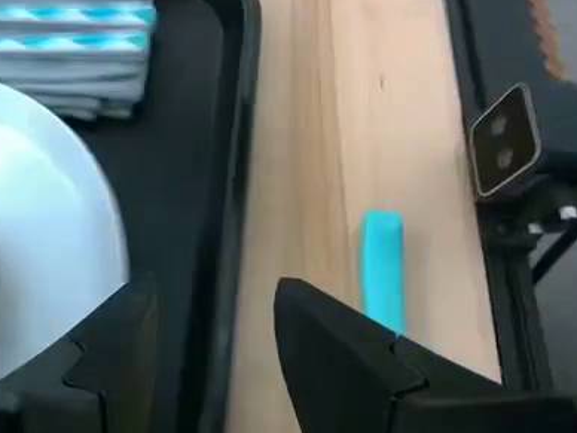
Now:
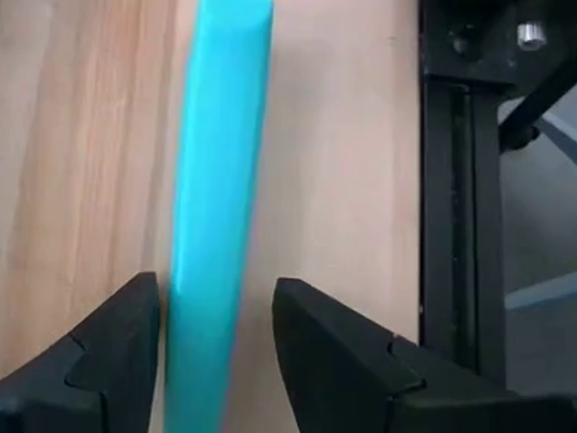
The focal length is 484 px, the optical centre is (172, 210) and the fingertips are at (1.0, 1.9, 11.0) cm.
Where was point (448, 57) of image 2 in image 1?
[496, 234]
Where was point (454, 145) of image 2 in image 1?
[506, 277]
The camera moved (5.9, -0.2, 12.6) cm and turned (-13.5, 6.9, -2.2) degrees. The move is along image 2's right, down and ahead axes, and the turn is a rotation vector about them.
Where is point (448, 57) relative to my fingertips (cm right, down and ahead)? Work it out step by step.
In image 1: (496, 234)
Lens distortion: small
Without the rotation = (496, 234) rotated by (13.5, -6.9, 2.2) degrees = (422, 132)
Disparity in y = 132 − 57 = 75 px
Pixels from centre = 132 − 210 = -78 px
Depth = (focal length × move down − pixels from centre × move ahead) ÷ disparity = (484 × (-0.2) − (-78) × 12.6) ÷ 75 = (-96.8 − (-982.8)) ÷ 75 = 886 ÷ 75 = 11.8 cm
Right of the camera = (x − centre x) × depth ÷ focal length = (448 − 172) × 11.8 ÷ 484 = 6.7 cm
Down from the camera = (y − centre y) × depth ÷ focal length = (57 − 210) × 11.8 ÷ 484 = -3.7 cm
From the fingertips = (right, down, depth) − fingertips = (6.7, -3.7, 11.8) − (1.0, 1.9, 11.0) = (5.7, -5.6, 0.8) cm
If I closed now, would that point be between the fingertips? no
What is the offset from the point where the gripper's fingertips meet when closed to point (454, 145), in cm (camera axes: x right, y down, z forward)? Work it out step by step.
In image 1: (506, 277)
Lens distortion: small, but the shift is too small to rely on once the turn is undone
Depth by eye ≈ 11.7 cm
Right of the camera = (x − centre x) × depth ÷ focal length = (454 − 172) × 11.7 ÷ 484 = 6.8 cm
Down from the camera = (y − centre y) × depth ÷ focal length = (145 − 210) × 11.7 ÷ 484 = -1.6 cm
From the fingertips = (right, down, depth) − fingertips = (6.8, -1.6, 11.7) − (1.0, 1.9, 11.0) = (5.8, -3.5, 0.7) cm
If I closed now, would that point be between the fingertips? no
